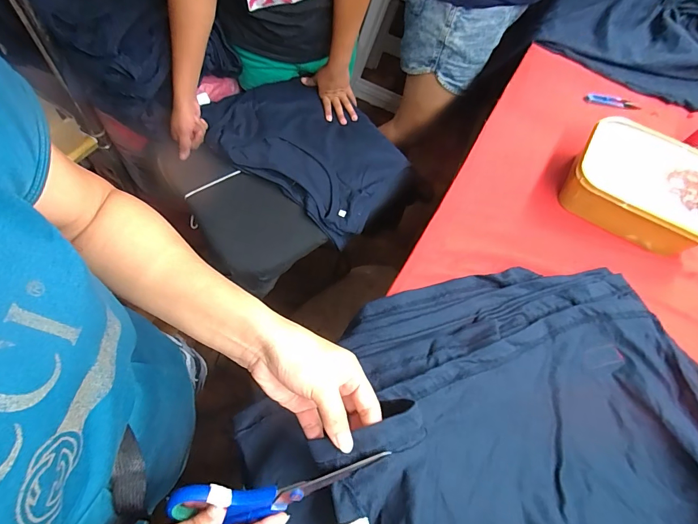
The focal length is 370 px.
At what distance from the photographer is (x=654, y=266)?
0.574 m

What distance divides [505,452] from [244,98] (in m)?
0.797

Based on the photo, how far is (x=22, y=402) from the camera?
7.08 inches

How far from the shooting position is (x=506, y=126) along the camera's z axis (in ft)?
2.196

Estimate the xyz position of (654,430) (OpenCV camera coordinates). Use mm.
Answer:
(321, 179, 425)

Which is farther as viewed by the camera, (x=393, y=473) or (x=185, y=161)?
(x=185, y=161)

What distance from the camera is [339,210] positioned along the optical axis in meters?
0.751

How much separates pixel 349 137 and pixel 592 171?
0.478 metres

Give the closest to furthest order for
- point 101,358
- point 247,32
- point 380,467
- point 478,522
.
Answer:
point 101,358
point 380,467
point 478,522
point 247,32

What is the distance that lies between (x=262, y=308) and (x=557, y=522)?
0.347m

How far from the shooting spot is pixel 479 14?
0.832 m

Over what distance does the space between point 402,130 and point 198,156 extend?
0.641 meters

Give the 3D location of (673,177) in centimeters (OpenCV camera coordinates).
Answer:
(45.8, -12.2, 56.6)

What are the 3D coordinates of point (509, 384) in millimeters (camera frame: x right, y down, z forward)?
(170, 131, 415)

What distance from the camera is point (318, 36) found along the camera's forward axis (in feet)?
2.562

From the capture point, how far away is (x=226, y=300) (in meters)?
0.299

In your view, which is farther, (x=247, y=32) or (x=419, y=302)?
(x=247, y=32)

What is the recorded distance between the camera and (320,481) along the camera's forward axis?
28.8 centimetres

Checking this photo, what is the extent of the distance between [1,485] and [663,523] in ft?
1.771

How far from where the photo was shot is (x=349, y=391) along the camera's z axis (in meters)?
0.311

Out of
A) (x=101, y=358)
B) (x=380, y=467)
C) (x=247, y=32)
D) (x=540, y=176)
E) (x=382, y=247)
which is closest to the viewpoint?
(x=101, y=358)

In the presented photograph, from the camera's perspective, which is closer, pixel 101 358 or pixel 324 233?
pixel 101 358

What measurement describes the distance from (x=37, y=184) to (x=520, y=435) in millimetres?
475
